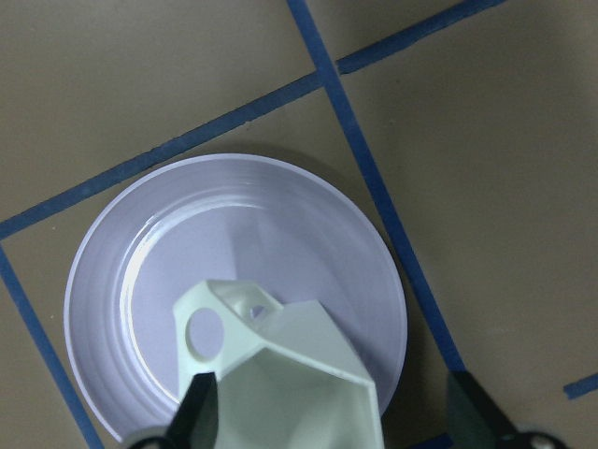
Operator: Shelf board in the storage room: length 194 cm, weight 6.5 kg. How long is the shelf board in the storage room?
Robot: The shelf board is 194 cm long.
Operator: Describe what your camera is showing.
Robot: A pale green-white angular piece with a round hole is in front of a lavender plate on a tan surface crossed by blue lines, with dark gripper parts at the bottom edge.
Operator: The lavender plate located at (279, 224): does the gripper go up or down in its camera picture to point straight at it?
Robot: up
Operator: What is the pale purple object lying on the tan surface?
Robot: A plate.
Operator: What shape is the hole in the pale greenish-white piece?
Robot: Round.
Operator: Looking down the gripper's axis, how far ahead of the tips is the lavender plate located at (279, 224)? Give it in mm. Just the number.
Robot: 107
